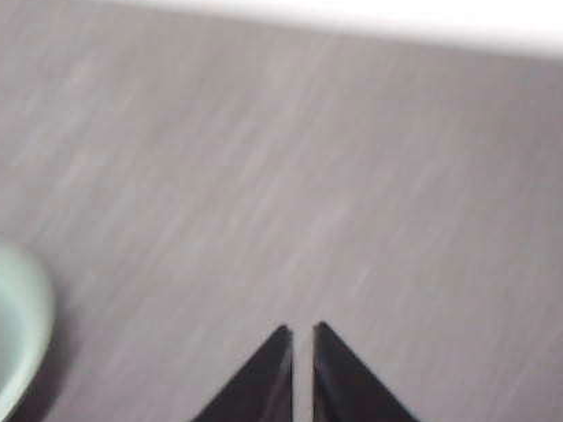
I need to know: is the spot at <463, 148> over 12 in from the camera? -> Yes.
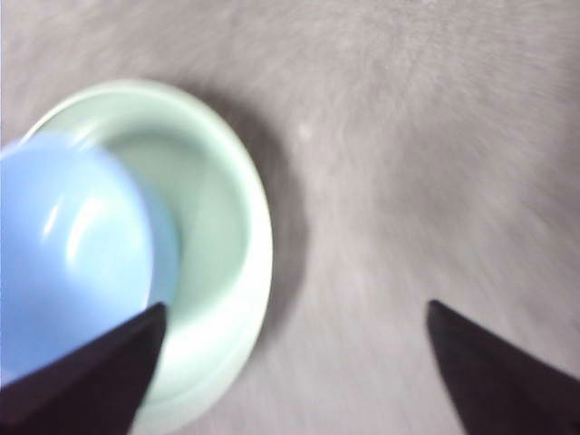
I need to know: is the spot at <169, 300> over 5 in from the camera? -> Yes.
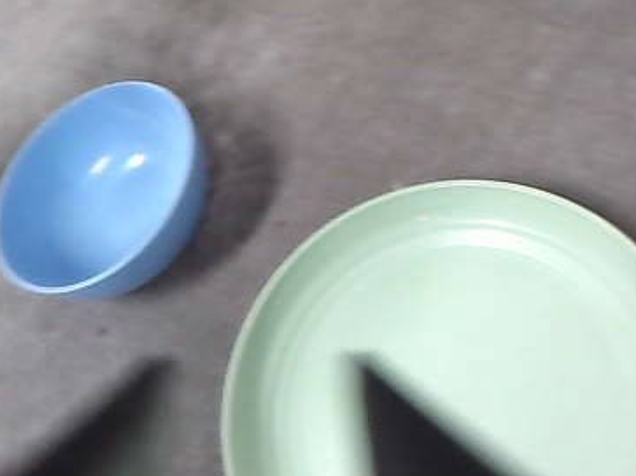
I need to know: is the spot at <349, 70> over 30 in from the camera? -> No.
